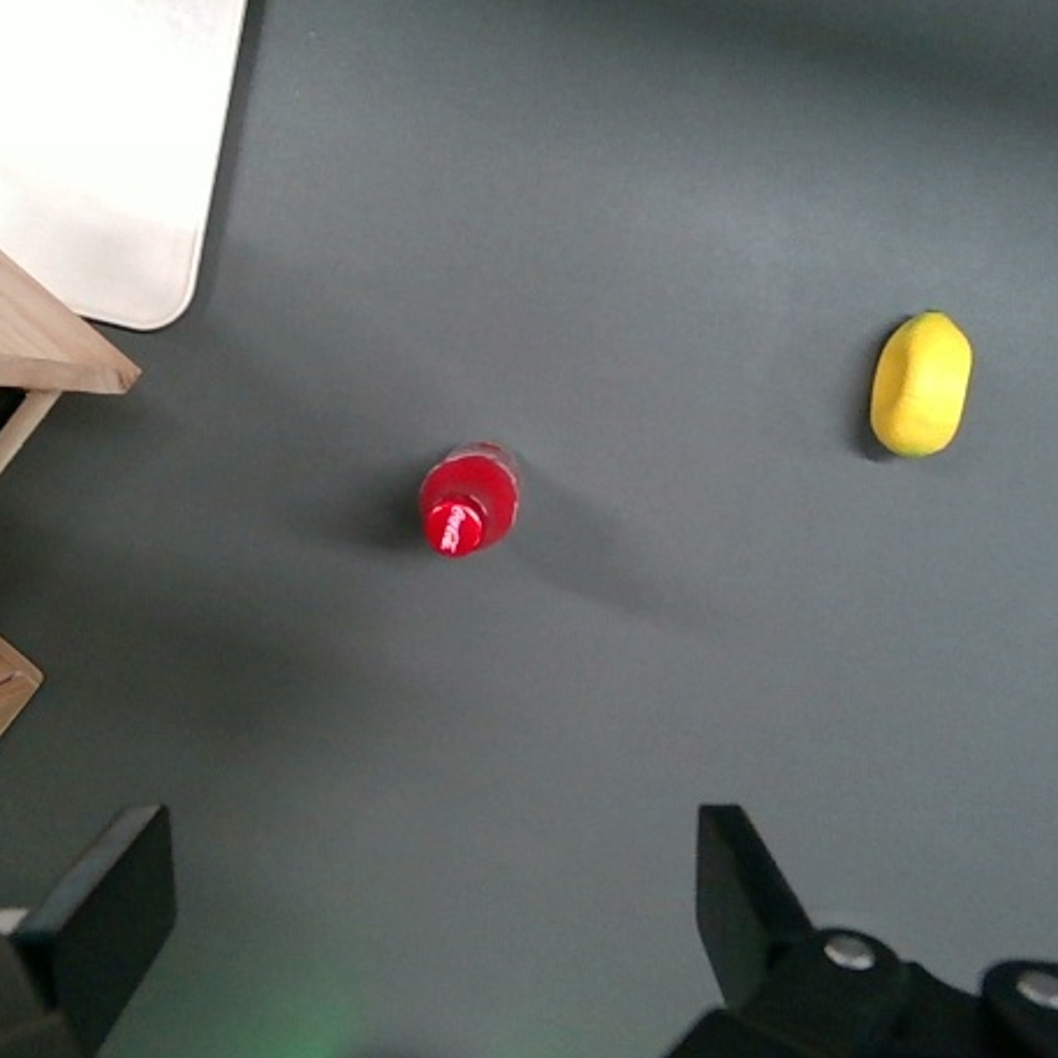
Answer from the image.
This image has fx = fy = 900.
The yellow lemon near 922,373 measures five centimetres across.
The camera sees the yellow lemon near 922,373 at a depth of fifty-one centimetres.
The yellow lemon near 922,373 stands five centimetres high.
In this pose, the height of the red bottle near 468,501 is nineteen centimetres.
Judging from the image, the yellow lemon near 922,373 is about nine centimetres long.
